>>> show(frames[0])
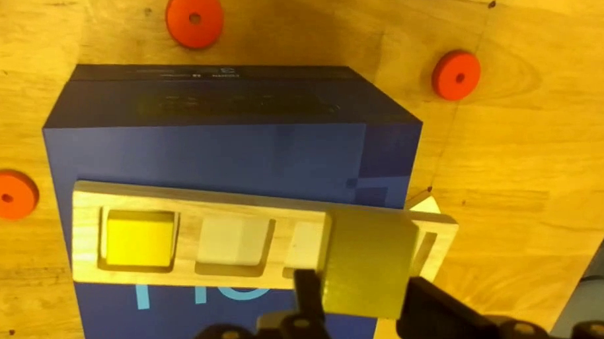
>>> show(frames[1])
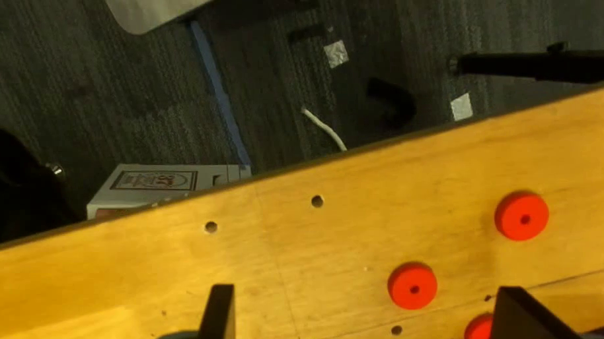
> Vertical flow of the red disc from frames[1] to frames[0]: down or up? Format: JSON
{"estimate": "up"}
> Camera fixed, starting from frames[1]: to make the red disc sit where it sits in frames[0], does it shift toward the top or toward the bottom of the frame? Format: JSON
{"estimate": "toward the top"}
